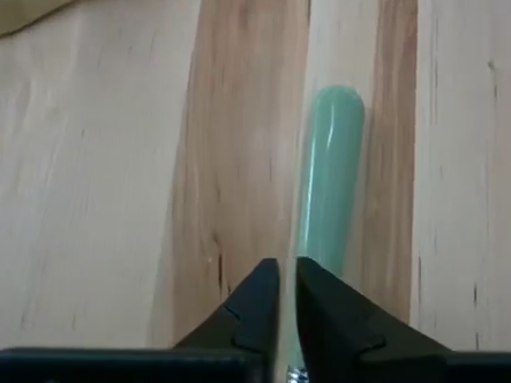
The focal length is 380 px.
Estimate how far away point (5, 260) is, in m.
0.122
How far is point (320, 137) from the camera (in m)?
0.133
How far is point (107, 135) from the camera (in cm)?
13.1
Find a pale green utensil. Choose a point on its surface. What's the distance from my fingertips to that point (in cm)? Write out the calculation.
Where the fingertips would meet: at (291, 277), depth: about 11.0 cm
Pale green utensil: at (329, 173), depth: about 13.1 cm
Forward = object depth - fingertip depth = 13.1 - 11.0 = 2.1 cm
Right of the fingertips: about 1.5 cm
Down from the fingertips: about -3.2 cm
Straight-line distance = sqrt(forward^2 + right^2 + down^2) = sqrt(2.1^2 + 1.5^2 + (-3.2)^2) = 4.1 cm
